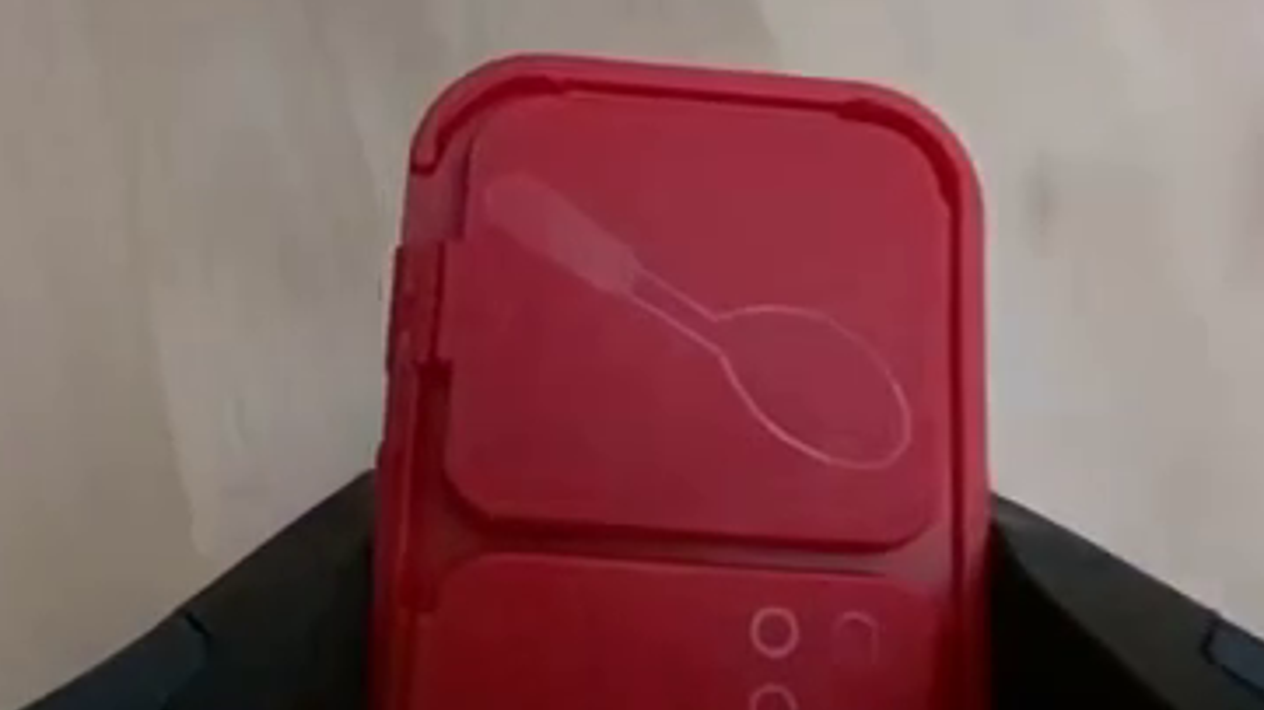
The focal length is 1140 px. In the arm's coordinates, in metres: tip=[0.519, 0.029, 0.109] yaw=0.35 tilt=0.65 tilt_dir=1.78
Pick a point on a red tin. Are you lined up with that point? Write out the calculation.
Red tin: at (681, 526)
Going straight down, the gripper lands at: (663, 512)
Gap right in the picture ≈ -0.004 m
Gap up in the picture ≈ -0.004 m
Picture right, in the arm's axes = (cos(yaw), sin(yaw)) = (cos(0.35), sin(0.35)) = (0.939, 0.343)
Picture up, in the arm's axes = (-sin(yaw), cos(yaw)) = (-0.343, 0.939)
Move = gap right × picture right + gap up × picture up = -0.004 × (0.939, 0.343) + (-0.004) × (-0.343, 0.939) = (-0.002, -0.005) m
Target = tip + move = (0.519, 0.029) + (-0.002, -0.005) = (0.517, 0.024) m
Length of the move = √((-0.002)² + (-0.005)²) = 0.005 m
Lined up (within 0.02 m)? 0.005 < 0.02, so yes
